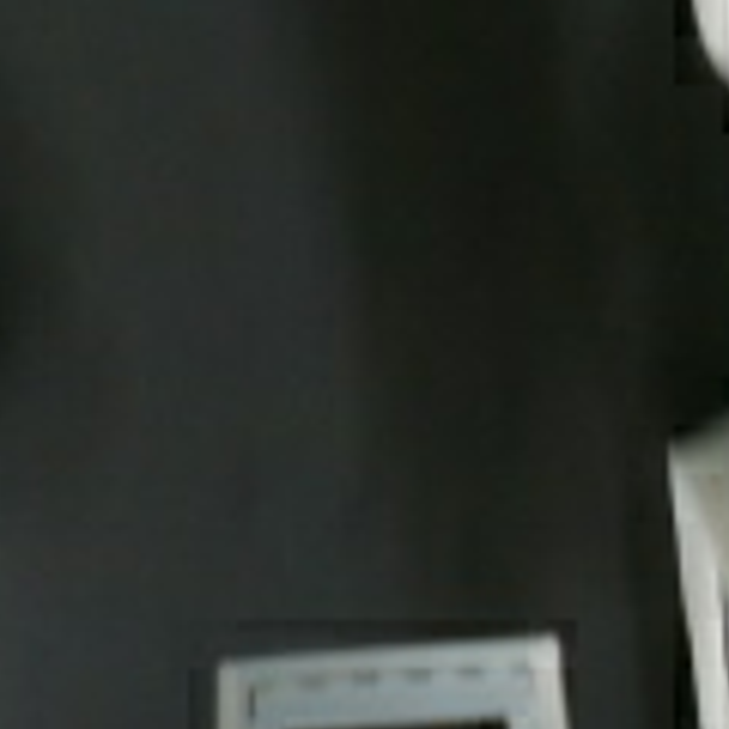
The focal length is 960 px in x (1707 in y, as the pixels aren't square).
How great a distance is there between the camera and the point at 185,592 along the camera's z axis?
0.241 meters

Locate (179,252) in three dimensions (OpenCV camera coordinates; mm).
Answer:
(-43, -14, 220)

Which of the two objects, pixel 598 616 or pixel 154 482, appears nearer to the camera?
pixel 154 482

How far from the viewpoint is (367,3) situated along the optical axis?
21.2 cm

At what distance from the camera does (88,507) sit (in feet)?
0.764

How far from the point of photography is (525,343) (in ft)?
0.774

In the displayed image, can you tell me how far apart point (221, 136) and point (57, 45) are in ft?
0.118

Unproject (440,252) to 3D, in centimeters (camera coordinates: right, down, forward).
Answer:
(1.8, -1.5, 22.8)

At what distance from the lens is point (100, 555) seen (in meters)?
0.236

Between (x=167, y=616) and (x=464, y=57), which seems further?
(x=167, y=616)

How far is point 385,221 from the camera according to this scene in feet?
0.736

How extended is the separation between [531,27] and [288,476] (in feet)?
0.272

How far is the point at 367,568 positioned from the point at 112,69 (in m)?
0.093

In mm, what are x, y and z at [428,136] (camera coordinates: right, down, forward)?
(15, -29, 221)

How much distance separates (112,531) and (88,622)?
0.016 meters

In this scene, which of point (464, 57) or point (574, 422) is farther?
point (574, 422)

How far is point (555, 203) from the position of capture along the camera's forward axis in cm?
22.8

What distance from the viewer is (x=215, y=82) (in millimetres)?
212

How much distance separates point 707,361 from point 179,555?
0.135m

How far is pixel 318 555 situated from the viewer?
0.798ft

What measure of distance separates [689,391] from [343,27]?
0.337ft
